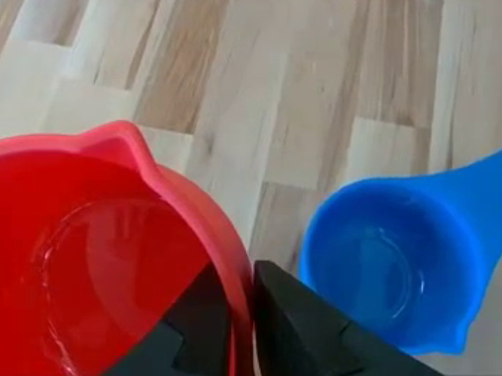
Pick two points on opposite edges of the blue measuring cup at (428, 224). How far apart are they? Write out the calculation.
Physical span ≈ 6.6 cm
Edge pixels: (360, 182), (496, 265)
Span in pixels = √((496 - 360)² + (265 - 182)²) = 159 px
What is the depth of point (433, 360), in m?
0.231
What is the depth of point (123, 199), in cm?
12.4
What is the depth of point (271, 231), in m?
0.256
